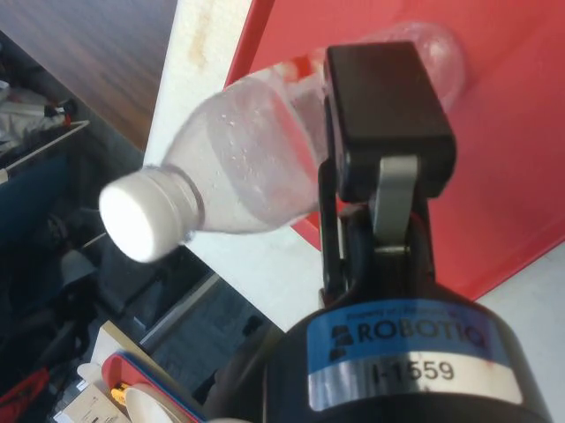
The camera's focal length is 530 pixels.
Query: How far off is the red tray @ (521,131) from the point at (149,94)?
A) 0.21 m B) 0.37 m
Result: B) 0.37 m
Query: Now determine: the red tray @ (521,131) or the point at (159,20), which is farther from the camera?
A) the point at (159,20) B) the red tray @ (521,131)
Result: A) the point at (159,20)
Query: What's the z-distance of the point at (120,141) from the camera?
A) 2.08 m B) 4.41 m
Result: A) 2.08 m
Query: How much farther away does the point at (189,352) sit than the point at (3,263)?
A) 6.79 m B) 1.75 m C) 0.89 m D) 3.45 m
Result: C) 0.89 m
